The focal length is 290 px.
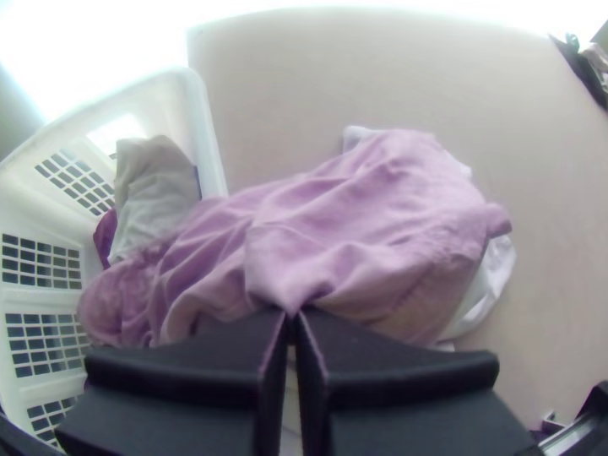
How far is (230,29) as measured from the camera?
32.1cm

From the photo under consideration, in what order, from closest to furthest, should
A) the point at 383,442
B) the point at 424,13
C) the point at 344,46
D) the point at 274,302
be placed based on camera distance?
the point at 383,442 < the point at 274,302 < the point at 344,46 < the point at 424,13

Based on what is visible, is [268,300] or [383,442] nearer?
[383,442]

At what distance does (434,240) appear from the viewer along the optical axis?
11.5cm

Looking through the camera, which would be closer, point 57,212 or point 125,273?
point 125,273

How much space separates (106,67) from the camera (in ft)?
1.281

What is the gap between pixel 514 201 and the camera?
277 millimetres

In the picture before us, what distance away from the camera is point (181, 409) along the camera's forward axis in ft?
0.120

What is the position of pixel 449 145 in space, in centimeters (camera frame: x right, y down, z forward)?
(16.3, -9.2, 28.8)

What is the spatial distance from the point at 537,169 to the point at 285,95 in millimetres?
342

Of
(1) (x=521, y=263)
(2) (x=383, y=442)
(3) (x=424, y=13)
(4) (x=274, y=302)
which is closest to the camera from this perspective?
(2) (x=383, y=442)

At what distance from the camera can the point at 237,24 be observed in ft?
1.069

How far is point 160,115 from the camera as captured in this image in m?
0.323

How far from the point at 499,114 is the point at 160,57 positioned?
46.6 centimetres

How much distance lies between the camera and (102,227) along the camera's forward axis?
1.473ft

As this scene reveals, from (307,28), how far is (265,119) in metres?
0.175

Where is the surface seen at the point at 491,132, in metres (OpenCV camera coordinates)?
(0.241, -0.123, 0.302)

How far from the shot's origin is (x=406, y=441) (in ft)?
0.103

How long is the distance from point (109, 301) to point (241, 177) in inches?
8.21

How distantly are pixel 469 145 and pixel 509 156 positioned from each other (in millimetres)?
69

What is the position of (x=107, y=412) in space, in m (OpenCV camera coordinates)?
(-0.031, 0.029, 0.031)

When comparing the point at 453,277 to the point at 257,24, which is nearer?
the point at 453,277

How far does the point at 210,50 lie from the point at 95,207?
357 millimetres
